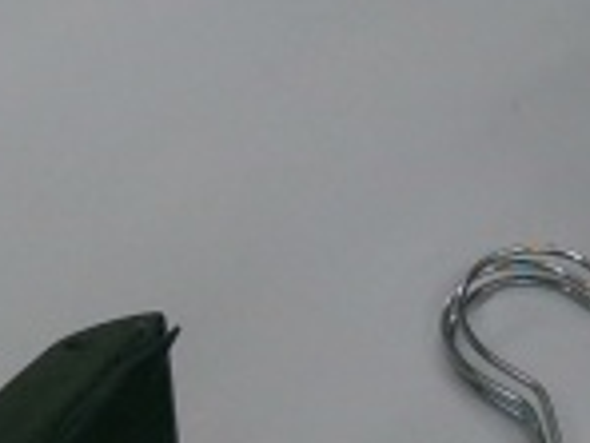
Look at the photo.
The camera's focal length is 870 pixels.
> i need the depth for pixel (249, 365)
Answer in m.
0.236 m
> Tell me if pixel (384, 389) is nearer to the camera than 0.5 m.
yes
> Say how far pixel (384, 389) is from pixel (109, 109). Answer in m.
0.148 m
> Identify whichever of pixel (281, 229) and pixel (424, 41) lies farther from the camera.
pixel (424, 41)
